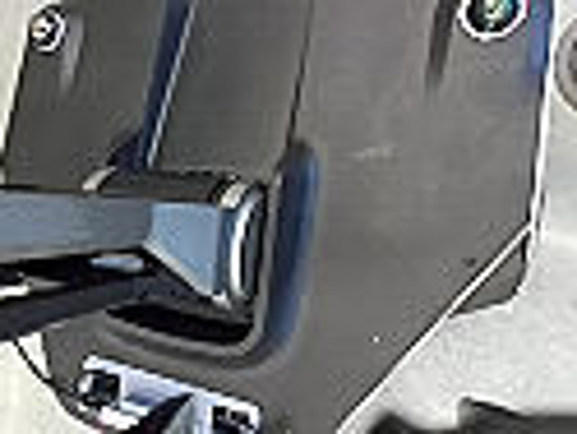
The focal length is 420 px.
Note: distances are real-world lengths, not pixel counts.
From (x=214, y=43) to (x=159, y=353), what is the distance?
380 millimetres

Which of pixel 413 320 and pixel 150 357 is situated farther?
pixel 150 357

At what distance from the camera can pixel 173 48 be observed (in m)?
0.53

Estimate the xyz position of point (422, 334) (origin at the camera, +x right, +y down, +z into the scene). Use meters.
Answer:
(0.115, 0.102, 0.365)

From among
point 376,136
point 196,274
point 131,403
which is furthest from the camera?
point 131,403

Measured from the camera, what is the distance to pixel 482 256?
1.206 feet

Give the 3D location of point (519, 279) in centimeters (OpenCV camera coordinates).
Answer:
(21.5, 5.8, 39.8)

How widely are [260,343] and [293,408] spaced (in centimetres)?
6.8

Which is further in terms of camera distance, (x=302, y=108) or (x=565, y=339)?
(x=565, y=339)

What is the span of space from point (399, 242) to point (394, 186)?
2.07 inches

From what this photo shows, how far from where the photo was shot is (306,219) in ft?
1.34

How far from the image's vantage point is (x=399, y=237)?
38.8 cm

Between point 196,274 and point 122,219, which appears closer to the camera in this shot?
point 122,219

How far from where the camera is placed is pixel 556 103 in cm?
61.1

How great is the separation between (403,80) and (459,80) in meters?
0.05

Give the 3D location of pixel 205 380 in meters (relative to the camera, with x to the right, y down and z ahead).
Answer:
(-0.085, 0.168, 0.424)

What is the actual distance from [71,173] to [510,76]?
1.635 feet

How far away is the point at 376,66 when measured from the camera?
42.0cm

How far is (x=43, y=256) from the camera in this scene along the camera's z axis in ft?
0.66

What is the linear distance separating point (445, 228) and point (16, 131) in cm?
56.0

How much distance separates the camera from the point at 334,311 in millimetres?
391

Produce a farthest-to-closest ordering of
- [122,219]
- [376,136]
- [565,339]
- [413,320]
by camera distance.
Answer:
1. [565,339]
2. [376,136]
3. [413,320]
4. [122,219]

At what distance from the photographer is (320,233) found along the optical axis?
40.6cm
